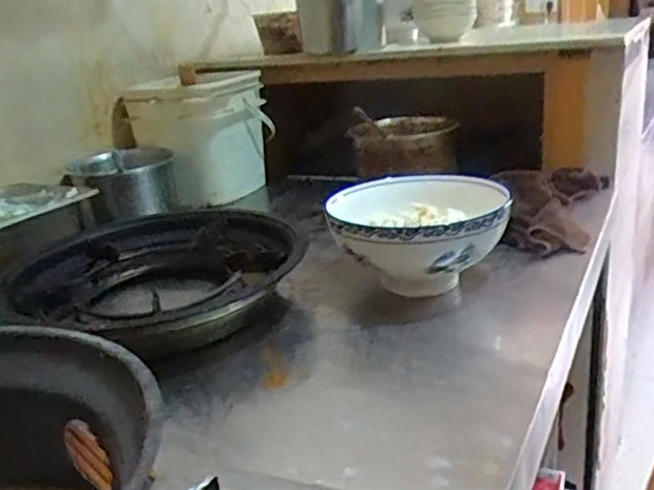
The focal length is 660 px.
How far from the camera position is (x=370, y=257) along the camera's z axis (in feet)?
2.18

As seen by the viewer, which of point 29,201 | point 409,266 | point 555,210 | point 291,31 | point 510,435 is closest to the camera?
point 510,435

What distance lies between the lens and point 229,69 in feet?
3.87

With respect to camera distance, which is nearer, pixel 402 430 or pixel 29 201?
pixel 402 430

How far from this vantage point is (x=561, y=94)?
1.06 metres

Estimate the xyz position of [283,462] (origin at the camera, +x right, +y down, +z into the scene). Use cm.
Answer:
(-3.1, 15.6, 46.8)

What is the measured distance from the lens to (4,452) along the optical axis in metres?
0.45

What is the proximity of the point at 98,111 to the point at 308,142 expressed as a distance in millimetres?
370

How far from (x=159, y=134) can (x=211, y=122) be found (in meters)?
0.09

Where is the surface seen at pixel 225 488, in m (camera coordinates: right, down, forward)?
(-0.042, 0.101, 0.270)

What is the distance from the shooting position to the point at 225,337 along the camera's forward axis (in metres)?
0.66

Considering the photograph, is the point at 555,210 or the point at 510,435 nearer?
the point at 510,435

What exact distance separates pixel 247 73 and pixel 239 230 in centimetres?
38.2

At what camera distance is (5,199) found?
91.7 cm

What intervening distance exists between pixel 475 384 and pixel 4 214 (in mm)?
708

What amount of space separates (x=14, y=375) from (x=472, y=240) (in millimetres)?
417

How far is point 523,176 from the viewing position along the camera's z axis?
0.85m

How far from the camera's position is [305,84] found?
1.21 m

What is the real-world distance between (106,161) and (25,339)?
27.46 inches

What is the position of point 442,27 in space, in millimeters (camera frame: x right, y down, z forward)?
(199, -373, 1131)

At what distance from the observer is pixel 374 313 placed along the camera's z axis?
2.183ft

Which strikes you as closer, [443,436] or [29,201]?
[443,436]

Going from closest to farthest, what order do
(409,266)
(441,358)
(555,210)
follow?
(441,358) < (409,266) < (555,210)
